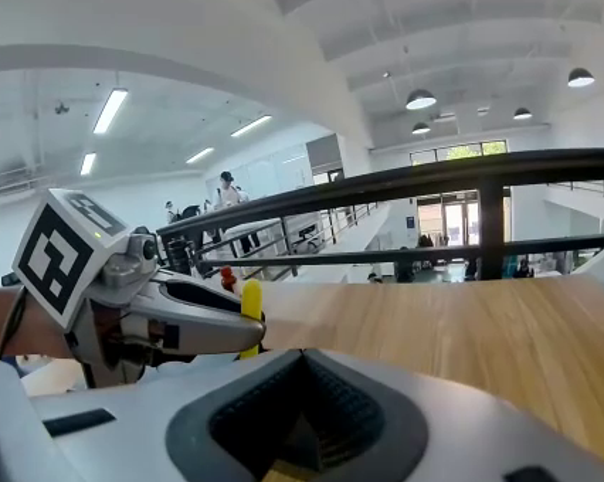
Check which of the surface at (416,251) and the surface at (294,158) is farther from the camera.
surface at (294,158)
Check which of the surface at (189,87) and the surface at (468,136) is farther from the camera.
surface at (468,136)
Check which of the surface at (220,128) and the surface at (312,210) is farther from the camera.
surface at (220,128)
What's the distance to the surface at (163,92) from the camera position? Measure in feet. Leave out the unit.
11.0
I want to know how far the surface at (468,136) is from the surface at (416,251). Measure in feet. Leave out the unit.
22.6
